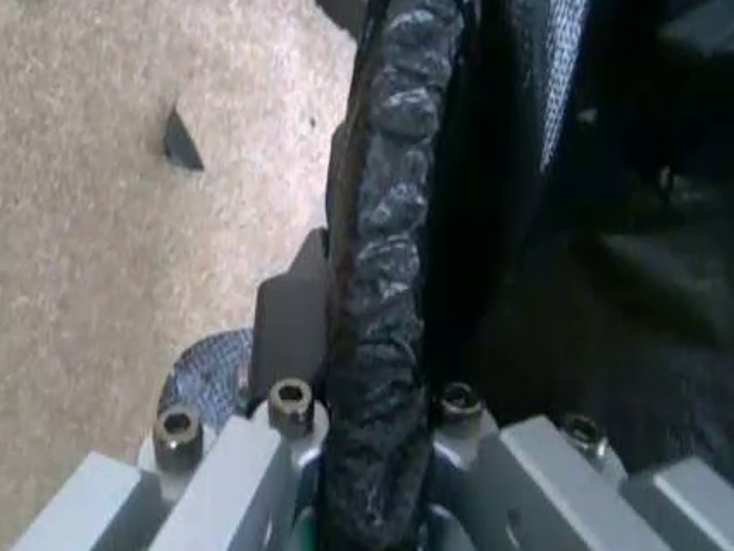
> Is the distance from the camera to the surface at (342, 443) smaller than the distance from the camera to the surface at (11, 314)? Return a boolean.
True
> Is the distance from the camera to the surface at (409, 441) smaller than the distance from the camera to the surface at (105, 269)? Return a boolean.
True
> Is the distance from the camera to the surface at (472, 505) smaller than the distance from the camera to the surface at (247, 74)? Return a boolean.
True
> distance from the surface at (409, 441) to the surface at (342, 443) in inches?
0.4
> Depth of the surface at (169, 88) from the viewer in inches?
17.0
> Estimate the distance that separates the surface at (472, 505) and the surface at (11, 314). Answer in inches.
12.6
